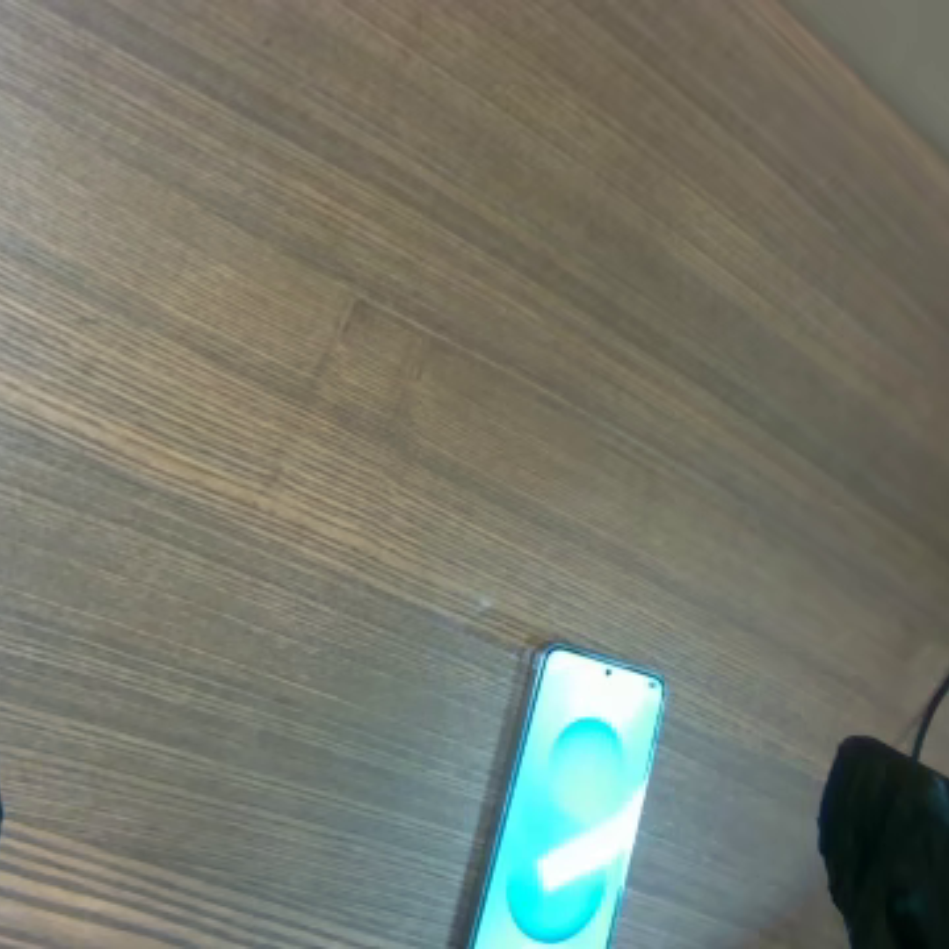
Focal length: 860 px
You point straight at the phone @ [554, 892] after moving 5.6 cm right and 24.3 cm down.
Along the gripper's pointing direction, the phone lies ahead of the fingertips by 17.4 cm.
